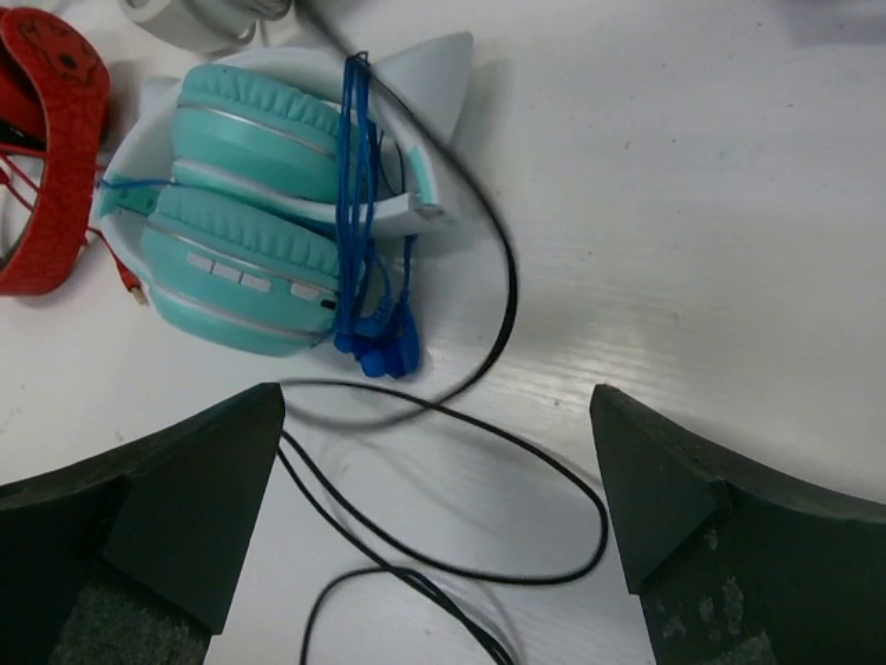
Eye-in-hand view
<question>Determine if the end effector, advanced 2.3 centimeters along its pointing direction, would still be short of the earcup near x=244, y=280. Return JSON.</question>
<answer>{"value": true}</answer>
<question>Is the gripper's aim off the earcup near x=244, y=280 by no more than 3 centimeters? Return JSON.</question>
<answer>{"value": false}</answer>
